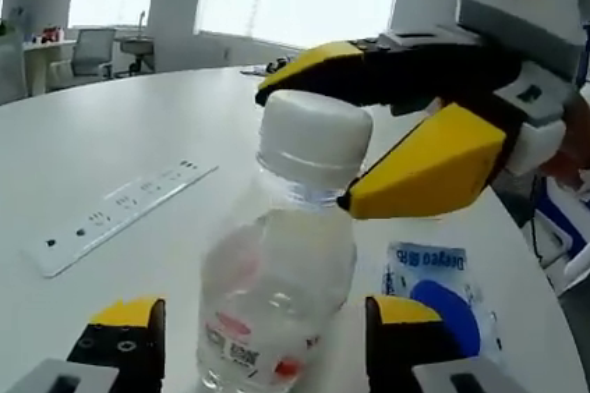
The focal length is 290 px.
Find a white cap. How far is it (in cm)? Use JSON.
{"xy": [314, 137], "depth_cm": 7.3}
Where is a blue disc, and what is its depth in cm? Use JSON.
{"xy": [438, 294], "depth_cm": 23.0}
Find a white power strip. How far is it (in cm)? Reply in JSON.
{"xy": [124, 216], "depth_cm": 28.1}
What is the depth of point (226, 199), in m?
0.352
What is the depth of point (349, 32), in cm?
212.4
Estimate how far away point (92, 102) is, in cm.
61.2
